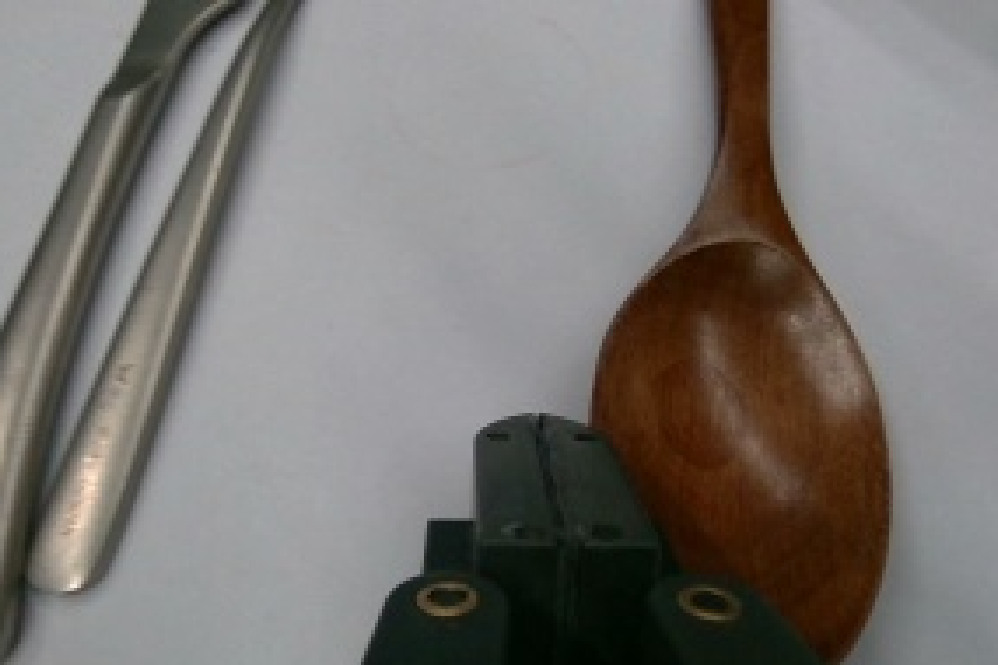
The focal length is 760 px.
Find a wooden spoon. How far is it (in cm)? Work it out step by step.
Location: (740, 393)
Endpoints: (596, 382), (842, 313)
Size in pixels = √((842 − 596)² + (382 − 313)²) = 255 px
Physical size ≈ 2.9 cm
Depth = focal length × physical size / size in pixels = 760 × 2.9 / 255 = 8.6 cm
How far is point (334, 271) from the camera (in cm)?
13.4
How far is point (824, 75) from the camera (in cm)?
13.8
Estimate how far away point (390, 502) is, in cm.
11.7
